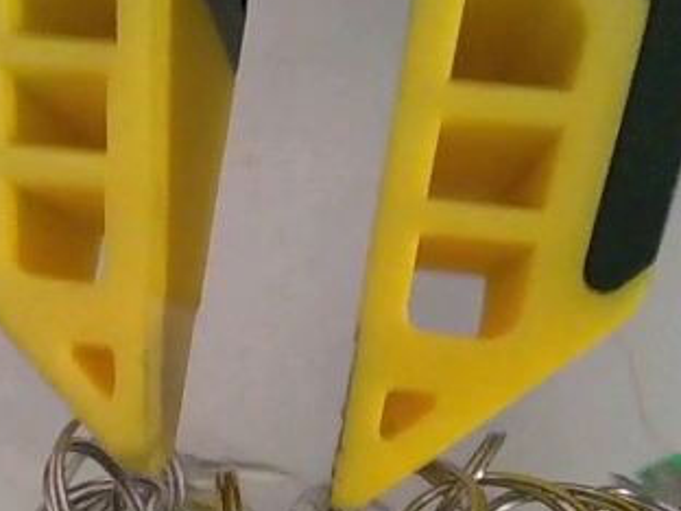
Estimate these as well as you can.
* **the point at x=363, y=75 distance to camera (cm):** 31
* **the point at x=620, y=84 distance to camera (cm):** 8
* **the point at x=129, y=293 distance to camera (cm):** 8
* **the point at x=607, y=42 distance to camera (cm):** 8
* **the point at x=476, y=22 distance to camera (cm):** 8
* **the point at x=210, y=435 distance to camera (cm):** 27
